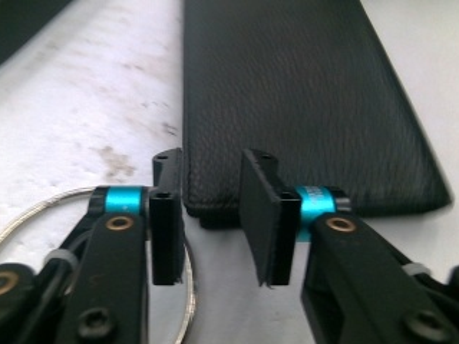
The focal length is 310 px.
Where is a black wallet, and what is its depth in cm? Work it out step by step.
Location: (296, 96)
Opposite edges: (184, 112), (413, 112)
Apparent span = 413 − 184 = 229 px
True span ≈ 9.9 cm
Depth = focal length × true span / apparent span = 310 × 9.9 / 229 = 13.4 cm
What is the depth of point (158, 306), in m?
0.113
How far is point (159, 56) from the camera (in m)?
0.177
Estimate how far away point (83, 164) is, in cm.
14.6
